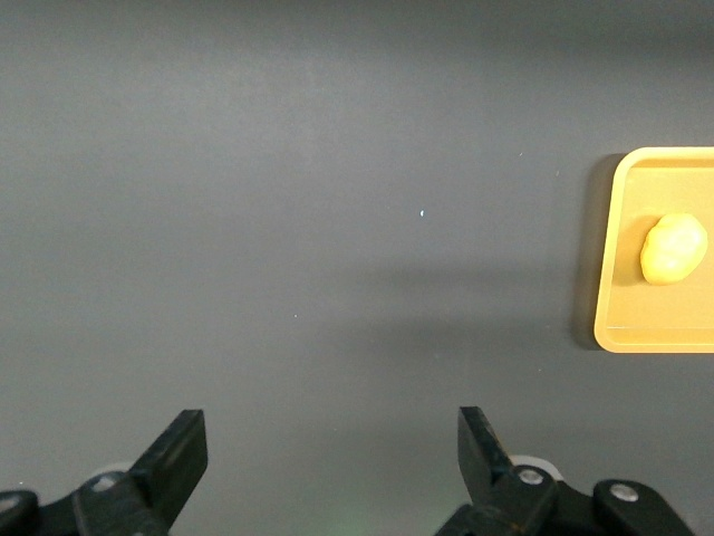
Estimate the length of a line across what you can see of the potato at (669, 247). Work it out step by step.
Physical size ≈ 7.0 cm
Opposite edges: (650, 228), (692, 270)
Size in the image = √((692 - 650)² + (270 - 228)²) = 59 px
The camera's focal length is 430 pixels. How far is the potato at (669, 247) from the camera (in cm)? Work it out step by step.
Distance from the camera = focal length · physical size / size in the image = 430 · 7.0 / 59 = 51.0 cm
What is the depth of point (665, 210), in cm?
55.2
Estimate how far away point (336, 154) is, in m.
0.546
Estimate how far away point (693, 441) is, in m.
0.638
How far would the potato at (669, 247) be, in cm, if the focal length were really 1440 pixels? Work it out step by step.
Distance from the camera = focal length · physical size / size in the image = 1440 · 7.0 / 59 = 170.8 cm
